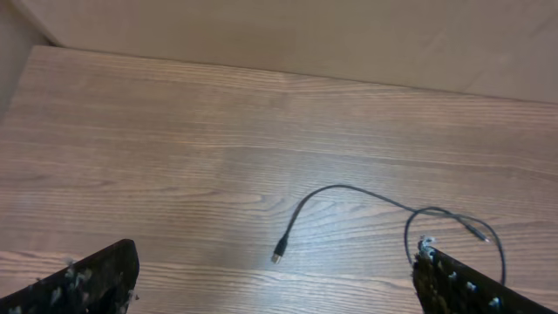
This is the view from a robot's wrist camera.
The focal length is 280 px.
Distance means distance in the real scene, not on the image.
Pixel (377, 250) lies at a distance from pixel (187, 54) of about 19.9 in.
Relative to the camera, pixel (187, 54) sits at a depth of 21.6 in.
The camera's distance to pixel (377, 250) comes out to 19.2 in.
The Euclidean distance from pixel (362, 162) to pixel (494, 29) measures 11.5 in.
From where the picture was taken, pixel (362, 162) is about 21.0 in away.
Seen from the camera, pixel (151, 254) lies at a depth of 18.0 in.
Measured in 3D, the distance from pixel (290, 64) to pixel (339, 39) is 4.3 in.
